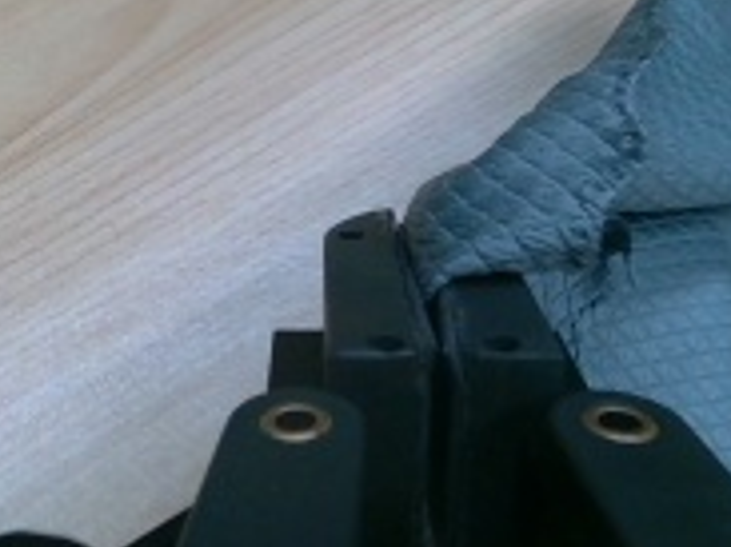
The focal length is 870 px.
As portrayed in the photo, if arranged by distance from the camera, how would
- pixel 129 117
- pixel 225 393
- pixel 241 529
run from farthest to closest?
pixel 129 117 → pixel 225 393 → pixel 241 529

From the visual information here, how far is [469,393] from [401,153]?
113mm

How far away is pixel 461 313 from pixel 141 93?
12.2 centimetres

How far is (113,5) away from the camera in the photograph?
0.638 feet

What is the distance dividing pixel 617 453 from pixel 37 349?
0.390 feet

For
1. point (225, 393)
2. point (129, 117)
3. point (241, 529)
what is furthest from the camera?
point (129, 117)

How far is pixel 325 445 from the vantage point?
0.230ft

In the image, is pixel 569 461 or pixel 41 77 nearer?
pixel 569 461

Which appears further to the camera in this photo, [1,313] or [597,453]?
[1,313]

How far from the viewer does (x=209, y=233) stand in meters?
0.172

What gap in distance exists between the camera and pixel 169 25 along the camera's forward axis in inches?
7.63

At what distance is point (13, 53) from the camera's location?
18.5 cm

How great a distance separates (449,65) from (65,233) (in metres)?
0.093

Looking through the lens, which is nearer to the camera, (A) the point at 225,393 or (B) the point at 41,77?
(A) the point at 225,393

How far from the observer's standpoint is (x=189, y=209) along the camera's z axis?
0.569 feet

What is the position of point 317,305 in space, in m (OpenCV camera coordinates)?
(-0.010, 0.006, 0.168)

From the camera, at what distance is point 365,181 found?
182 mm

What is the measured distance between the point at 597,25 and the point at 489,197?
0.125 metres

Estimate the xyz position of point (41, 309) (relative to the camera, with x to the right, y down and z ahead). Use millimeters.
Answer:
(-61, 7, 161)

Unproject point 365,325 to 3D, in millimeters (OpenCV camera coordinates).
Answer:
(0, 5, 84)

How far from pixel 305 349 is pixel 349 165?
0.093m

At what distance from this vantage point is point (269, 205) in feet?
0.579

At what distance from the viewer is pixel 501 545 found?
0.082 m
